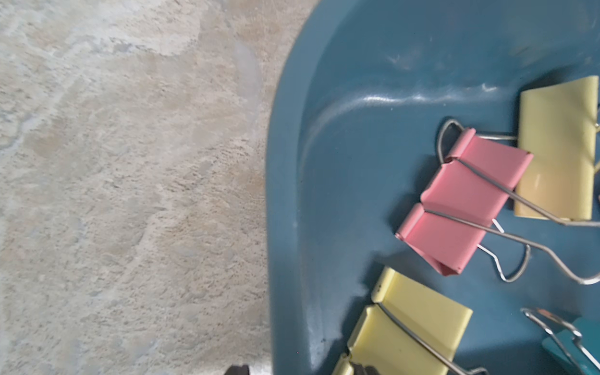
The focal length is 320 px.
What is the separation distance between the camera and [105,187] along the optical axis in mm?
110

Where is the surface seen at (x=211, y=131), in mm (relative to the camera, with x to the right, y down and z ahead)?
(-31, -18, 115)

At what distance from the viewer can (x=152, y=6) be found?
0.367 ft

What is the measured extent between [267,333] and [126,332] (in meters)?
0.048

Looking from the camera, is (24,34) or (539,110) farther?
(539,110)

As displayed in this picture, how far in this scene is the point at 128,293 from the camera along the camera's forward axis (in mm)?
111

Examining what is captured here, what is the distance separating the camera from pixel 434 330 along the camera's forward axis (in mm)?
110

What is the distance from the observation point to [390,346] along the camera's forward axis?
0.366 ft

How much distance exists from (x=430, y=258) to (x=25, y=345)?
139mm

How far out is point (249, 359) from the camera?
0.385ft

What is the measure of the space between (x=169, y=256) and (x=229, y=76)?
0.206 ft

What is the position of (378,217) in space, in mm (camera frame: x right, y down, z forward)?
(30, 11, 121)

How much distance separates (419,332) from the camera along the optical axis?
110 millimetres

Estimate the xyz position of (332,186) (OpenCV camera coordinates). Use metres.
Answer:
(0.012, 0.000, 0.121)

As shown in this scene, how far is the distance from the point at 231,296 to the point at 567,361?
0.143 metres

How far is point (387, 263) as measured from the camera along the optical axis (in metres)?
0.120

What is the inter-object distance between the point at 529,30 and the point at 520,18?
1.3cm

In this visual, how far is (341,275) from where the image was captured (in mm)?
119

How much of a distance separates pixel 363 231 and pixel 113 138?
0.092m
